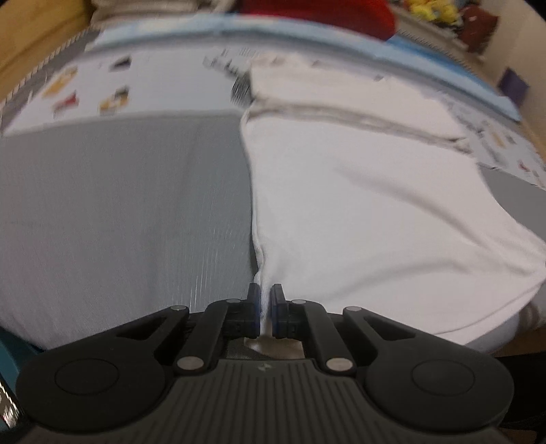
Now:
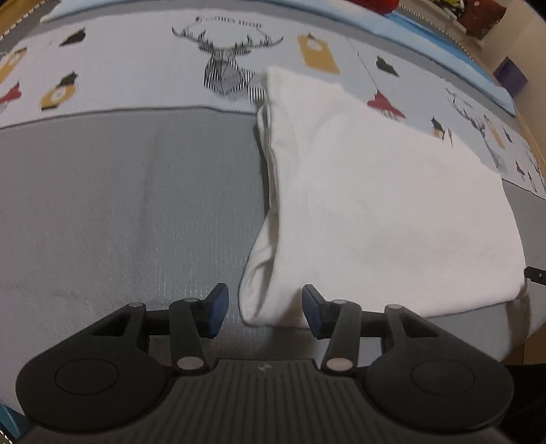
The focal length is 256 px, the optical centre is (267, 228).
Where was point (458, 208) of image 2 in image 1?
[450, 187]
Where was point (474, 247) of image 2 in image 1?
[469, 219]
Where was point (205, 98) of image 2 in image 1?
[233, 107]
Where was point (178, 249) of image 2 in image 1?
[211, 201]
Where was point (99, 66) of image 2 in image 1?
[146, 84]
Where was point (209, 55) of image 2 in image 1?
[235, 77]
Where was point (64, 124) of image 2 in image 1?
[120, 121]
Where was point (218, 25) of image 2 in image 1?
[241, 56]
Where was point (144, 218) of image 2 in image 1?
[186, 181]
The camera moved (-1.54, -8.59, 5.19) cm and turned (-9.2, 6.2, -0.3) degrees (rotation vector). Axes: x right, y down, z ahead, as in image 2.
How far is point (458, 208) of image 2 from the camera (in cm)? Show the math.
In image 1: (450, 187)
Lens distortion: too large to triangulate
Estimated depth ~ 27.4 cm
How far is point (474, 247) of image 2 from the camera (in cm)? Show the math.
In image 1: (469, 219)
Lens distortion: too large to triangulate
Estimated depth ~ 25.9 cm
